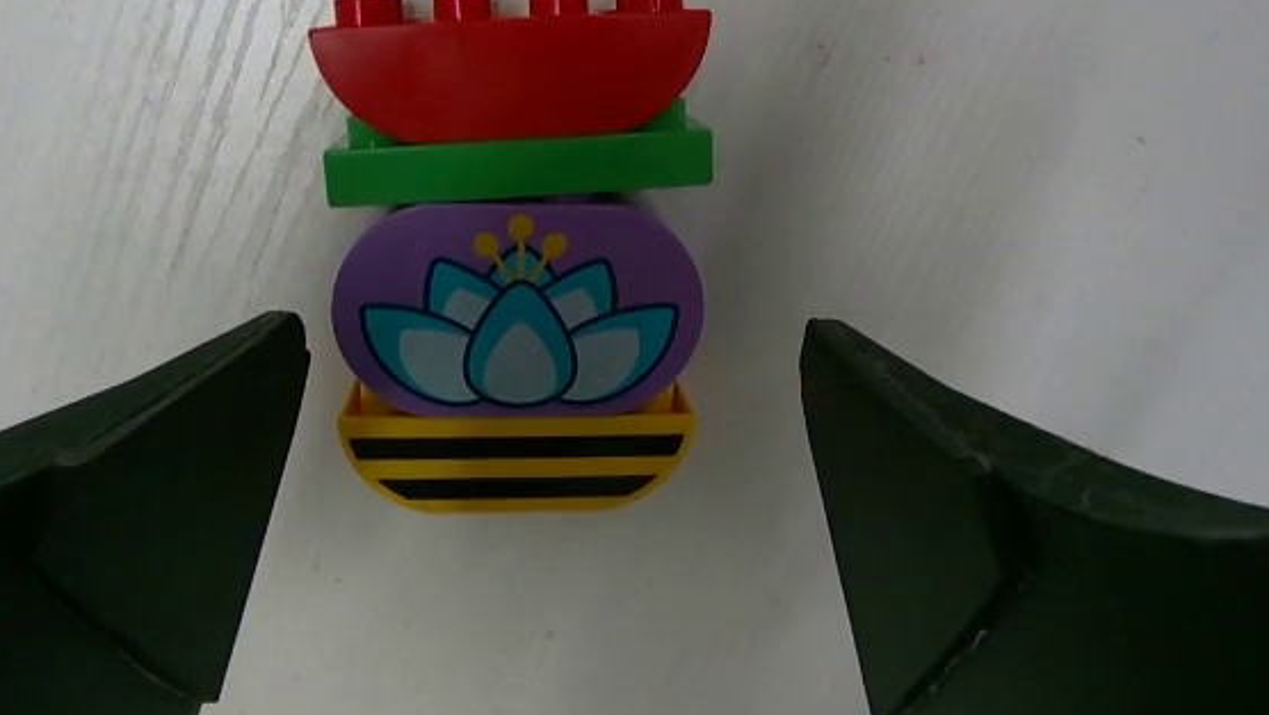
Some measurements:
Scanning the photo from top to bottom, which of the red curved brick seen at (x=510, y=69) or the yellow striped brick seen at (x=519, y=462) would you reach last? the yellow striped brick
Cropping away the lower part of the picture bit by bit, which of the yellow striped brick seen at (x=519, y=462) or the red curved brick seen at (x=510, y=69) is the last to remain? the red curved brick
